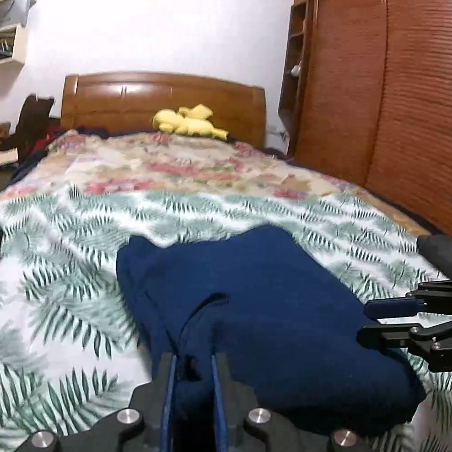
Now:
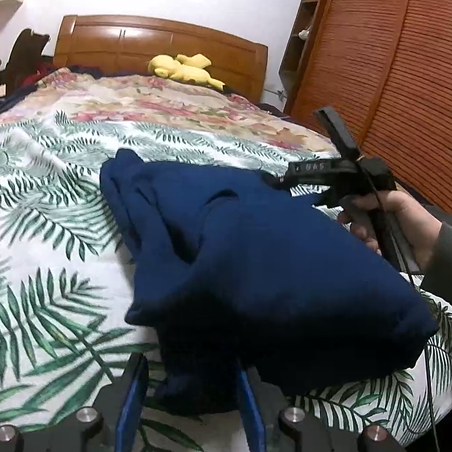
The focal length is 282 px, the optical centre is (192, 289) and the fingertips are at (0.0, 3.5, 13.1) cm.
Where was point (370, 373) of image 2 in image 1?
[367, 433]
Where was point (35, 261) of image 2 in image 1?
[69, 362]
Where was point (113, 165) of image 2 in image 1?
[127, 255]
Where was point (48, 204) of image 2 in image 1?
[73, 298]
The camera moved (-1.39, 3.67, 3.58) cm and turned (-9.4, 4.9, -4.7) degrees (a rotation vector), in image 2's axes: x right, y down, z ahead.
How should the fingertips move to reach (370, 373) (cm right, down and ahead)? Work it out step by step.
Same point in image 1: (367, 433)
Lens distortion: too large to triangulate
Depth by eye: about 16.2 cm
Right of the camera: about 12.5 cm
Down from the camera: about 5.9 cm
Offset = (right, down, depth) - fingertips = (12.5, 5.9, 16.2) - (0.0, 3.5, 13.1) = (12.5, 2.4, 3.1) cm
Between the fingers? no
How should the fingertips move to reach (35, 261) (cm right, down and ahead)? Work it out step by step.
Same point in image 1: (69, 362)
Lens distortion: too large to triangulate
Depth by eye: about 18.9 cm
Right of the camera: about -11.8 cm
Down from the camera: about -2.1 cm
Offset = (right, down, depth) - fingertips = (-11.8, -2.1, 18.9) - (0.0, 3.5, 13.1) = (-11.8, -5.6, 5.8) cm
Between the fingers? no
